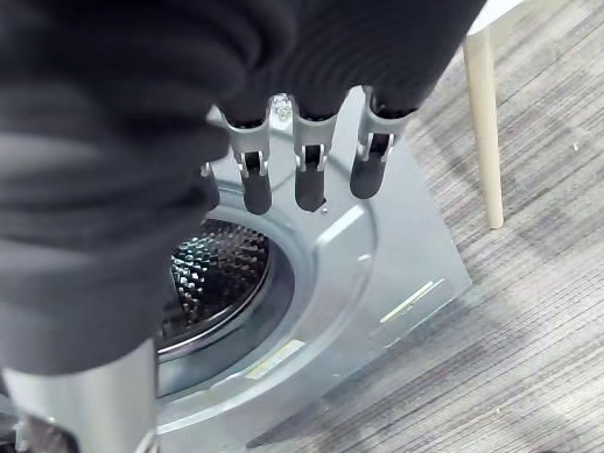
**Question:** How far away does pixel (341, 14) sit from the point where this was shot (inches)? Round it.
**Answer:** 3 inches.

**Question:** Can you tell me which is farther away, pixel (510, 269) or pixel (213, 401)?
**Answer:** Pixel (510, 269).

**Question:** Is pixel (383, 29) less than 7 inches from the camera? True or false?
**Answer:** True.

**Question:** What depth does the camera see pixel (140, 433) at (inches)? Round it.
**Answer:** 3 inches.

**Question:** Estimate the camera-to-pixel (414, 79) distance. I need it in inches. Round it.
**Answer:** 4 inches.

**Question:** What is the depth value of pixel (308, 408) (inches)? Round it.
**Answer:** 25 inches.

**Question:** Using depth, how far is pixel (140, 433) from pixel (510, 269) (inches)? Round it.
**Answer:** 25 inches.

